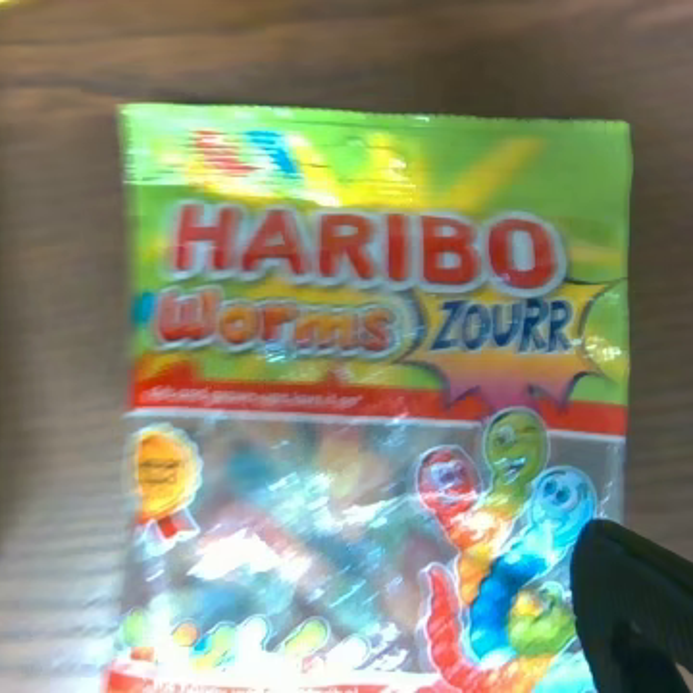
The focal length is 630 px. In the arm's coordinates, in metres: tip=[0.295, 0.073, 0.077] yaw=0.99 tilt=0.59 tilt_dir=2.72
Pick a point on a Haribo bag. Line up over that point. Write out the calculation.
Haribo bag: pixel (374, 451)
Where the gripper would land: (286, 517)
Error right in the image ≈ 0.023 m
Error up in the image ≈ 0.018 m
Image right, in the arm's axes = (cos(yaw), sin(yaw)) = (cos(0.99), sin(0.99)) = (0.549, 0.836)
Image up, in the arm's axes = (-sin(yaw), cos(yaw)) = (-0.836, 0.549)
Move = error right * image right + error up * image up = 0.023 * (0.549, 0.836) + 0.018 * (-0.836, 0.549) = (-0.002, 0.029) m
New position = tip + move = (0.295, 0.073) + (-0.002, 0.029) = (0.293, 0.102) m
Distance to move = sqrt((-0.002)^2 + 0.029^2) = 0.029 m
Lined up before the move (within 0.02 m)? 0.029 >= 0.02, so no
